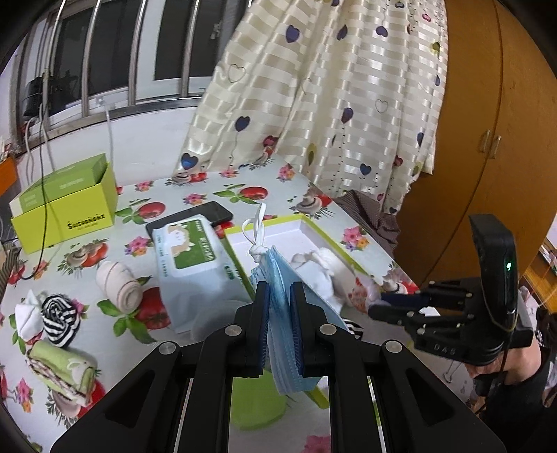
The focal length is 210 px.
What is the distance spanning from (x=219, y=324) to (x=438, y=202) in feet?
3.215

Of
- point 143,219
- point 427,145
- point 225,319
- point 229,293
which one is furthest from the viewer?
point 427,145

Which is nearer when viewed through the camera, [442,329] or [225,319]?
[442,329]

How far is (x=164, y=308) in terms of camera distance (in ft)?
0.770

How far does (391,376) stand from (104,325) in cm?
30.1

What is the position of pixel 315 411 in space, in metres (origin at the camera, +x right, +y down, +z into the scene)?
(0.039, 0.180, 0.160)

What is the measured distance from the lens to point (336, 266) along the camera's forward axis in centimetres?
29.8

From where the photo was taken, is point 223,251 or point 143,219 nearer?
point 223,251

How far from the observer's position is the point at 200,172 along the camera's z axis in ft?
1.815

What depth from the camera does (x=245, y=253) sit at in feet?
1.095

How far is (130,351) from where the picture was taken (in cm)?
17.6

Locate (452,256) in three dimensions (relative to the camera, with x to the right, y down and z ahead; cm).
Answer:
(78.4, 10.2, 71.5)

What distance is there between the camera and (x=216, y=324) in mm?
175

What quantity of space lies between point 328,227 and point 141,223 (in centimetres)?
37.3

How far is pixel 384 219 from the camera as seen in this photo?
0.632 metres

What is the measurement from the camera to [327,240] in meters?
0.346

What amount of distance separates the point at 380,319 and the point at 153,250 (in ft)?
1.106
